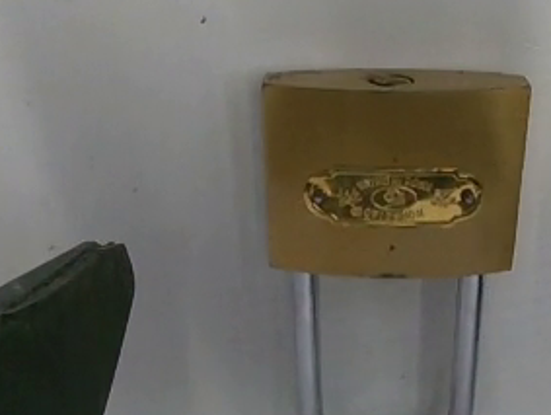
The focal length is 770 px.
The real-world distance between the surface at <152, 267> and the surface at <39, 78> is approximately 5.4 cm.
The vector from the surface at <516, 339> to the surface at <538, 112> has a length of 6.3 cm.
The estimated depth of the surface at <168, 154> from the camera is 18.3 cm.
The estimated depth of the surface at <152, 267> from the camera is 19.8 cm.
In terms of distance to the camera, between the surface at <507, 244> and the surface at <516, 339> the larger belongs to the surface at <516, 339>.
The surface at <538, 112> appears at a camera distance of 16.8 cm.
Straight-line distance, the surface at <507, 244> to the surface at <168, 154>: 8.1 cm.
